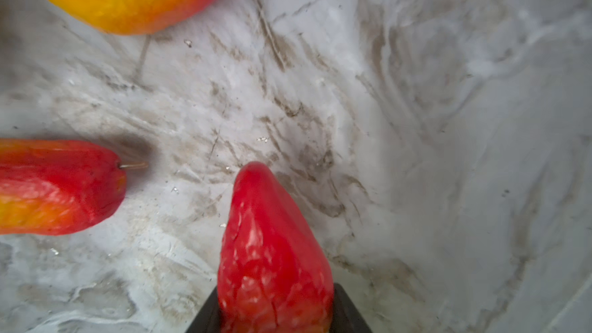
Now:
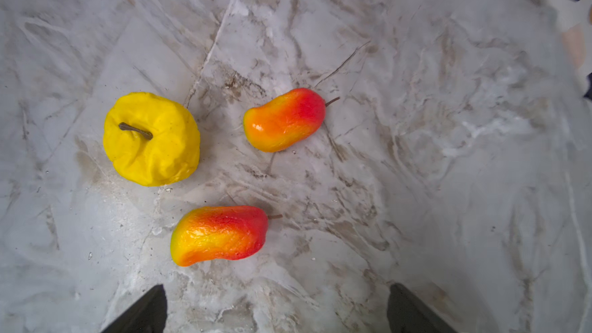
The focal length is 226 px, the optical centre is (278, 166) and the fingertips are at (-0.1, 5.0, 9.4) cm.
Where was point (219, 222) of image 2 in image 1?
out of view
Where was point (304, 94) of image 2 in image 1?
out of view
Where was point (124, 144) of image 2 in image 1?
out of view
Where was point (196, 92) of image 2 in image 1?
out of view
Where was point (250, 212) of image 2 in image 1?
[73, 157]
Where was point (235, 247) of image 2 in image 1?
[35, 219]
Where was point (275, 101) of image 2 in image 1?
out of view
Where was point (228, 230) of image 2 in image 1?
out of view
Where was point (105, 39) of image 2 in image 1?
out of view
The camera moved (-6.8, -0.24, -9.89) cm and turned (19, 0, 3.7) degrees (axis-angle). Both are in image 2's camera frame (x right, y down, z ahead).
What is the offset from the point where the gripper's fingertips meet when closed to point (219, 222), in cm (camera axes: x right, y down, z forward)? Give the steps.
Same point in image 1: out of view, so can't triangulate
Depth ≈ 17.9 cm
Right of the camera ≈ -4.7 cm
Down from the camera ≈ 4.2 cm
From the fingertips = (right, down, depth) - fingertips = (-4.7, 4.2, 17.9) - (-0.1, 5.0, 9.4) = (-4.6, -0.8, 8.5) cm
If I closed now, would that point be between the fingertips? no
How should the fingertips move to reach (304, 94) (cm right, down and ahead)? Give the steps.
Same point in image 1: out of view, so can't triangulate
Depth ≈ 20.3 cm
Right of the camera ≈ 2.4 cm
Down from the camera ≈ -6.1 cm
From the fingertips = (right, down, depth) - fingertips = (2.4, -6.1, 20.3) - (-0.1, 5.0, 9.4) = (2.5, -11.1, 10.9) cm
If I closed now, would that point be between the fingertips? no
